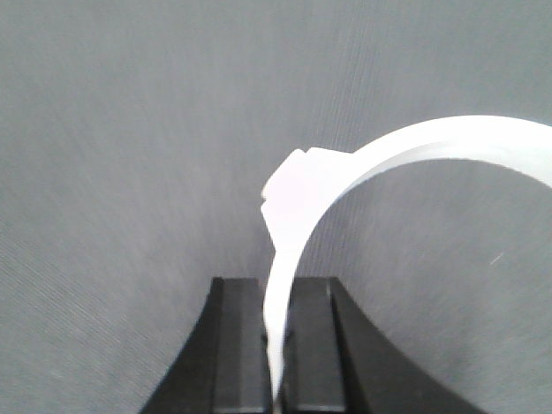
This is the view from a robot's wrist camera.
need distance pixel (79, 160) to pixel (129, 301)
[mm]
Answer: 88 mm
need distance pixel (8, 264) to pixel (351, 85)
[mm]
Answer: 217 mm
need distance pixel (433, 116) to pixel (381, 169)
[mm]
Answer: 156 mm
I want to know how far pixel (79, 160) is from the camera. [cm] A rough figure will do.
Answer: 25 cm
